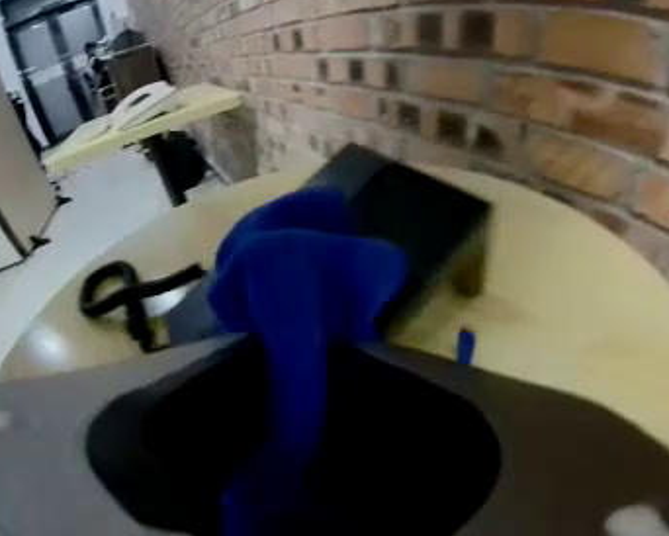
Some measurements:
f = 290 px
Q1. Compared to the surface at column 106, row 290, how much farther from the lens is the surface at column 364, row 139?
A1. 24.6 cm

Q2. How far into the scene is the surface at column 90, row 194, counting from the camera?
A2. 204.8 cm

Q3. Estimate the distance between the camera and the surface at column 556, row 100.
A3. 23.2 cm

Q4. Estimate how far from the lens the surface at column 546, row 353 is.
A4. 18.7 cm

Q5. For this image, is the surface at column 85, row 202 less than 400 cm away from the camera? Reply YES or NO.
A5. YES

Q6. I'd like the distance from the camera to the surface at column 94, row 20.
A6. 265.5 cm

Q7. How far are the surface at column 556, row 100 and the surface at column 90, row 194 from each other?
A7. 302.4 cm

